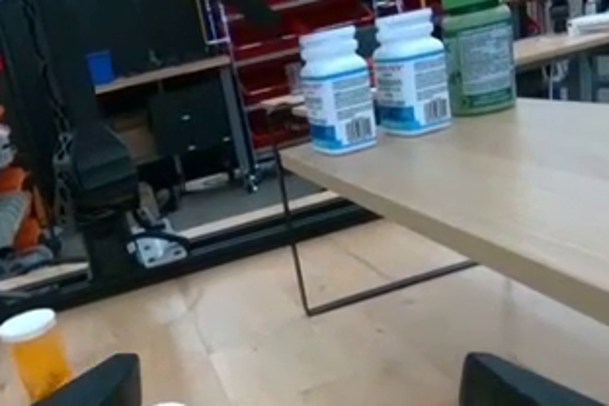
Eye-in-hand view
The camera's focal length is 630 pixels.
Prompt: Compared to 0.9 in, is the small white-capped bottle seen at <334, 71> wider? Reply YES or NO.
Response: YES

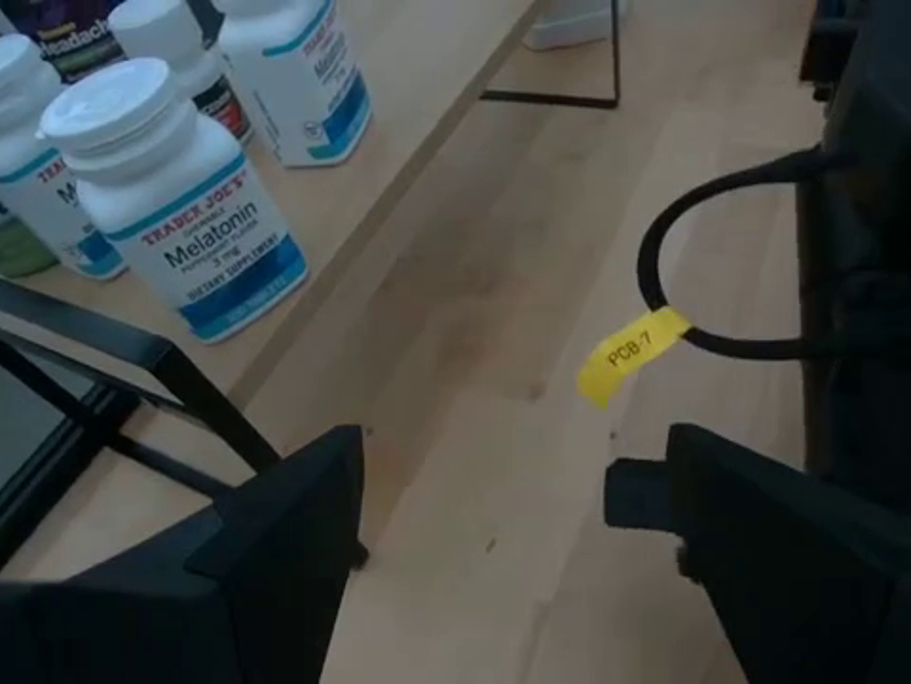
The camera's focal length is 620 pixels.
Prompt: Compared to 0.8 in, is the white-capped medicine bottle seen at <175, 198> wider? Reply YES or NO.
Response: YES

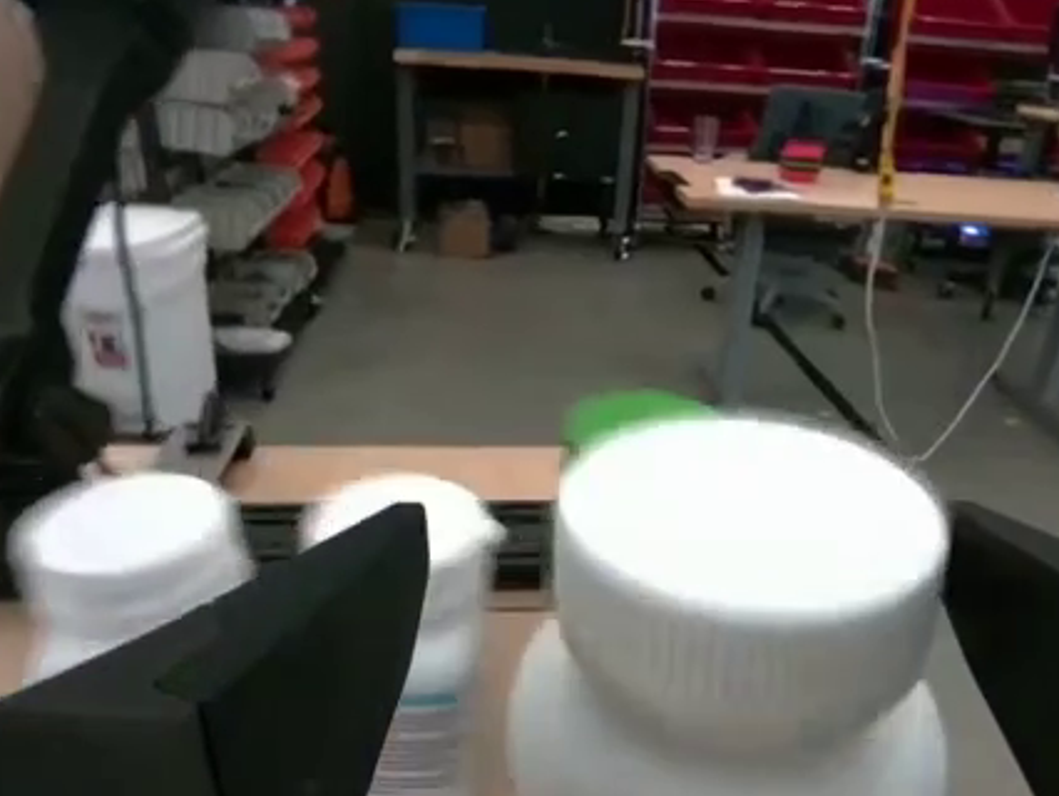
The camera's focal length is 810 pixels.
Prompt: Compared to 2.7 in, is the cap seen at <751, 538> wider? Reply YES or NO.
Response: NO

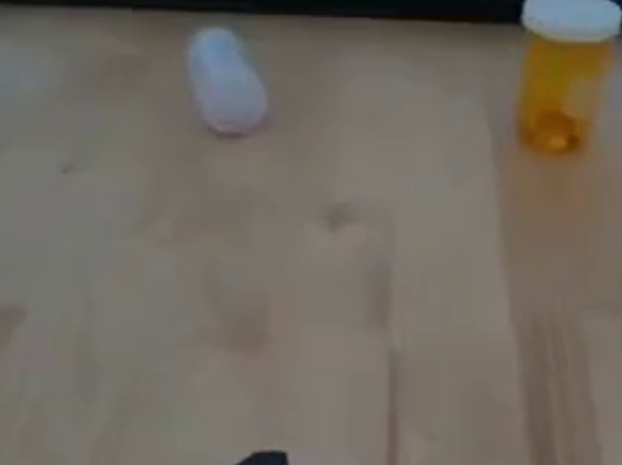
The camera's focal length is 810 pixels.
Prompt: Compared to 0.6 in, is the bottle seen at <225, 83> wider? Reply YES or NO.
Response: YES

